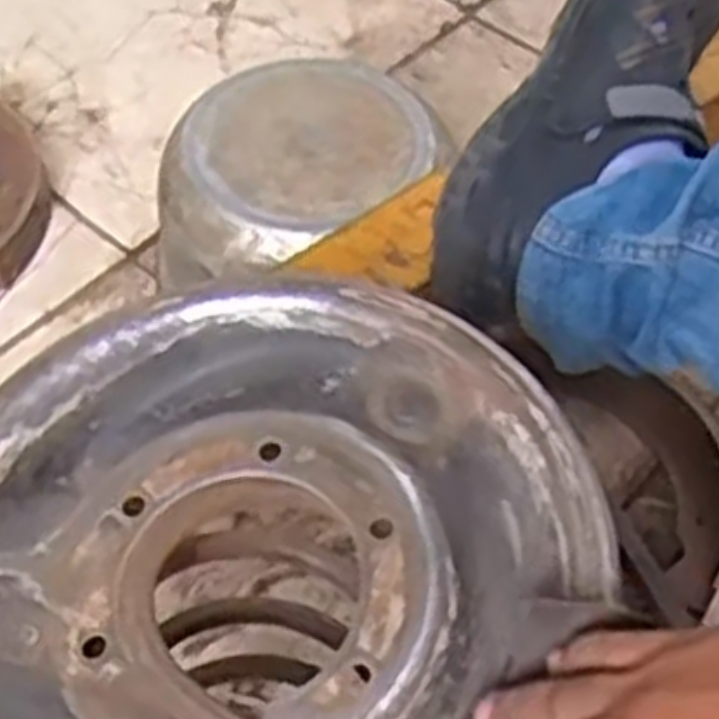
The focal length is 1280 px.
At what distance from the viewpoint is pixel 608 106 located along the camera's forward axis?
67.1cm

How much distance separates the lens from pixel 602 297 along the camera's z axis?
2.115ft

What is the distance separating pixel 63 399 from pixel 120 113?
1.872 ft

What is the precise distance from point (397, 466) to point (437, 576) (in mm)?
46

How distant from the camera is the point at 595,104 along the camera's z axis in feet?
2.205

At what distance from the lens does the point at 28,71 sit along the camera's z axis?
3.562 feet

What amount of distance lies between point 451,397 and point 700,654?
0.176 metres

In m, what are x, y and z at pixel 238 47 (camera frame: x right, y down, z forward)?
(-0.105, -0.271, 1.108)

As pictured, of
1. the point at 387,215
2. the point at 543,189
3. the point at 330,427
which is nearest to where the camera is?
the point at 330,427

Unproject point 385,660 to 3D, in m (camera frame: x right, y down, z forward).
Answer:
(0.009, 0.107, 0.460)

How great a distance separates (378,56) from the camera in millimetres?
1106

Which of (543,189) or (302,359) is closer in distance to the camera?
(302,359)

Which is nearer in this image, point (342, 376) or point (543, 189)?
point (342, 376)

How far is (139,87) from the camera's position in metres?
1.071

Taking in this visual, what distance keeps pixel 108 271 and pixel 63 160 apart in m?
0.123

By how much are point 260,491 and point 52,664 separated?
99 millimetres

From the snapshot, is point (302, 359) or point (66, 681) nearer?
point (66, 681)

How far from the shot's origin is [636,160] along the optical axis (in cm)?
66.7

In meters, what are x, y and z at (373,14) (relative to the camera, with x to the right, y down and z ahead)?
(0.012, -0.306, 1.131)

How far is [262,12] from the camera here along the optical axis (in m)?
1.124

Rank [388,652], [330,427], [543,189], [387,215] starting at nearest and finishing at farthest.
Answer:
[388,652] < [330,427] < [543,189] < [387,215]

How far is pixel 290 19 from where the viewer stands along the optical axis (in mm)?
1121

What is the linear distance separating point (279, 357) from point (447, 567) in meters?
0.118
